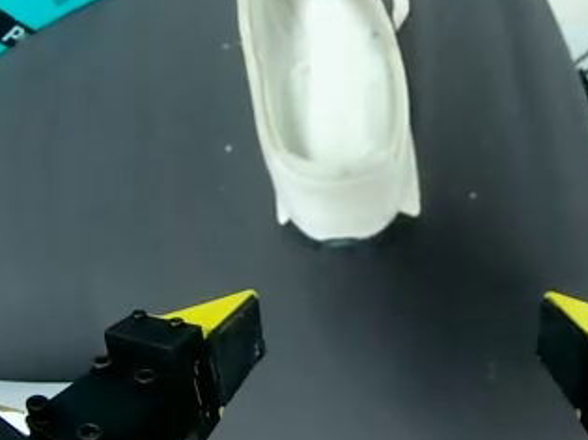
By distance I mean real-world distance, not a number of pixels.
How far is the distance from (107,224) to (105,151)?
60 mm

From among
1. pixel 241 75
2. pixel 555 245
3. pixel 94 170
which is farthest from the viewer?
pixel 94 170

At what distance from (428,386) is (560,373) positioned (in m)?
0.168

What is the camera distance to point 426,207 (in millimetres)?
249

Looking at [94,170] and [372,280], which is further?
[94,170]

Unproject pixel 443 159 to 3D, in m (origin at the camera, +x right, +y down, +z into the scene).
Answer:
(0.100, -0.040, 0.248)

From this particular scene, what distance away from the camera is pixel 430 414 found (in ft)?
0.783

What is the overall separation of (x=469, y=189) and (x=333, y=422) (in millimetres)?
189

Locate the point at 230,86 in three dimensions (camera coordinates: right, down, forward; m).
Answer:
(-0.051, -0.097, 0.286)

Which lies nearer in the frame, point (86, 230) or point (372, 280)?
point (372, 280)

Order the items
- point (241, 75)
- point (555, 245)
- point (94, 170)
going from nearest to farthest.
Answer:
1. point (555, 245)
2. point (241, 75)
3. point (94, 170)

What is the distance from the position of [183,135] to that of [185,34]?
0.090m

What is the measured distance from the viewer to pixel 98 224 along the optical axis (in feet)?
0.994

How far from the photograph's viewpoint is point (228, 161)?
0.281 metres

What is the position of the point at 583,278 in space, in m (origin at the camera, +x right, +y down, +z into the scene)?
(0.196, 0.051, 0.221)

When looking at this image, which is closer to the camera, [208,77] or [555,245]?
[555,245]

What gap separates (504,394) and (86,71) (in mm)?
436

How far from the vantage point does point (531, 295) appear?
229 millimetres

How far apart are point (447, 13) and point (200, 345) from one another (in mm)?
285

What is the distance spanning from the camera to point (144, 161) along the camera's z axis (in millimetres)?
297

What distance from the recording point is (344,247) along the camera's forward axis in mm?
259

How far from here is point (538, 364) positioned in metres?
0.224

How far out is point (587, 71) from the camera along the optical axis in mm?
769
